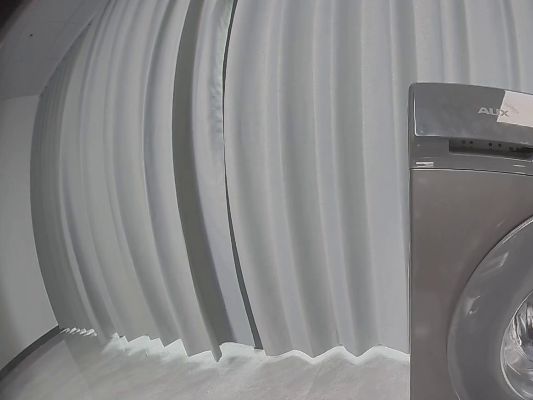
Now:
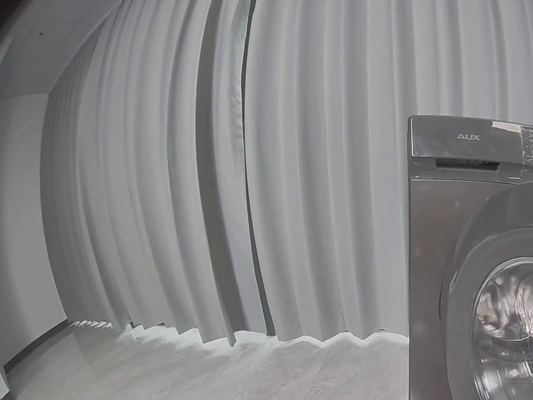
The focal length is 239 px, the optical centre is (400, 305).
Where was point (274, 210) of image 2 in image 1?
[258, 212]
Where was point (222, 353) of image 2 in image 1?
[209, 367]
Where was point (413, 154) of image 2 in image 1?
[416, 134]
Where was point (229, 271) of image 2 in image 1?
[212, 280]
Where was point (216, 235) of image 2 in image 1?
[196, 240]
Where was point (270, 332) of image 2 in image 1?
[257, 346]
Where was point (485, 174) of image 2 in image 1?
[512, 163]
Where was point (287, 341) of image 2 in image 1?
[276, 356]
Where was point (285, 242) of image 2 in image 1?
[270, 248]
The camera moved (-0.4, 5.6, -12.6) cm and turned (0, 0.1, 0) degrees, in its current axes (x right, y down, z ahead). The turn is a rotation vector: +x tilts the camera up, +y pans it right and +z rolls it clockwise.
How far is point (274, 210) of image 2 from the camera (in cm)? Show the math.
Same point in image 1: (258, 212)
Lens distortion: too large to triangulate
Depth ≈ 96.3 cm
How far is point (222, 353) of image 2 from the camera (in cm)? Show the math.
Same point in image 1: (209, 367)
Lens distortion: too large to triangulate
Depth ≈ 109.8 cm
